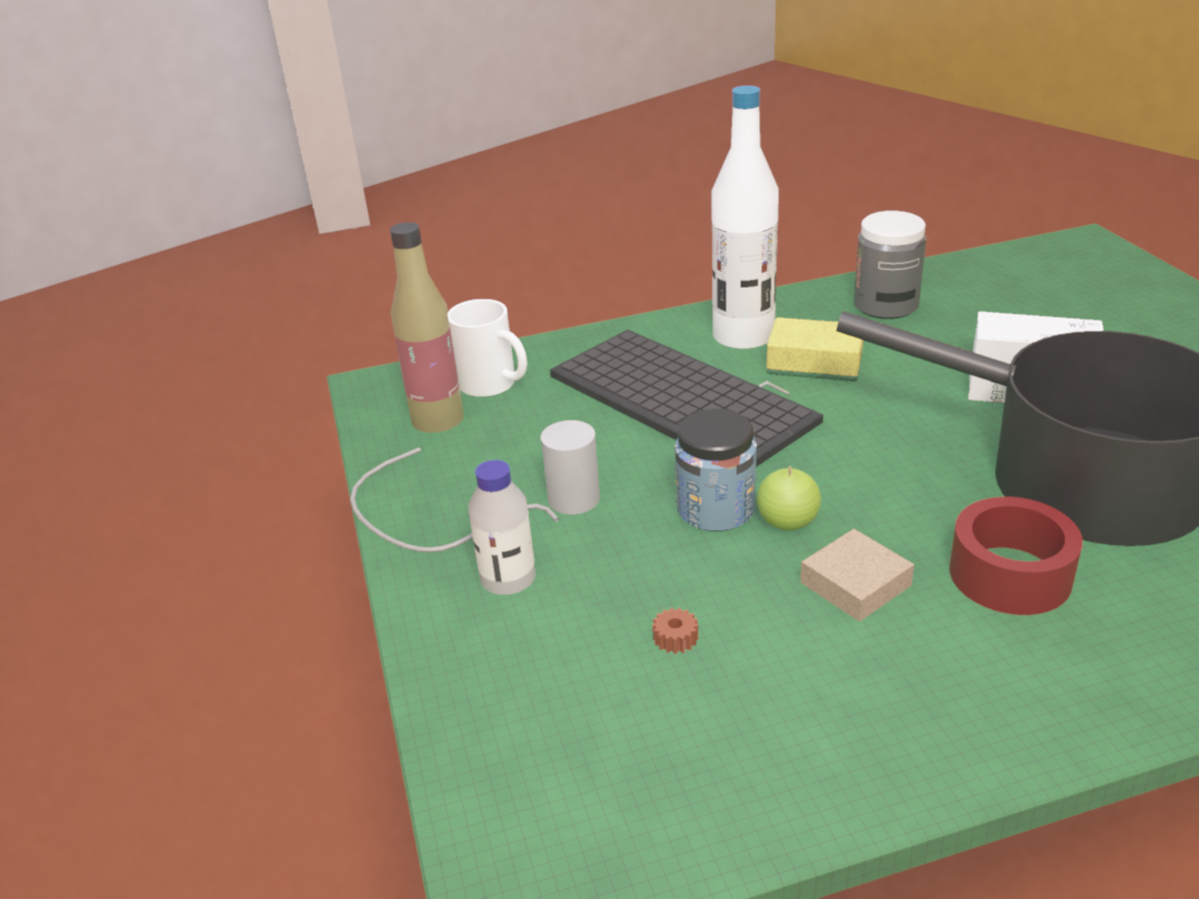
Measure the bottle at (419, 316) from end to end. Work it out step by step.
Physical size ≈ 23.7 cm
Edges: (404, 223), (439, 432)
Apparent size = √((439 - 404)² + (432 - 223)²) = 212 px
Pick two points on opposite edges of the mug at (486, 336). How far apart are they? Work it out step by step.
Physical size ≈ 11.3 cm
Edges: (481, 300), (496, 393)
Apparent size = √((496 - 481)² + (393 - 300)²) = 94 px
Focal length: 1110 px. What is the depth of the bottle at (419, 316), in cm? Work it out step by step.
Depth = focal length · physical size / apparent size = 1110 · 23.7 / 212 = 124.1 cm
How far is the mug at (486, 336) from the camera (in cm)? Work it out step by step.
Depth = focal length · physical size / apparent size = 1110 · 11.3 / 94 = 133.4 cm
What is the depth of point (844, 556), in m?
0.976
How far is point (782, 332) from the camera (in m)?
1.291
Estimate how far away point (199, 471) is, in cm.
231.7
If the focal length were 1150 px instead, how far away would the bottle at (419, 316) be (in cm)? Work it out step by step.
Depth = focal length · physical size / apparent size = 1150 · 23.7 / 212 = 128.6 cm
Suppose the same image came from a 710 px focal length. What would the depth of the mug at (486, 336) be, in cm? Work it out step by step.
Depth = focal length · physical size / apparent size = 710 · 11.3 / 94 = 85.4 cm
